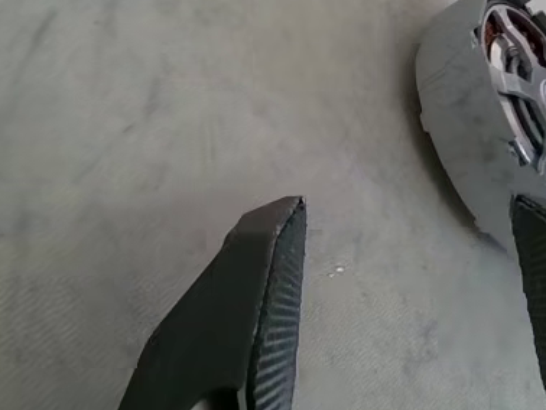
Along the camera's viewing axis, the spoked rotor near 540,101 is 162 millimeters out.
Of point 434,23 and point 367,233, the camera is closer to point 367,233.
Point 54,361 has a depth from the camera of 85 millimeters.
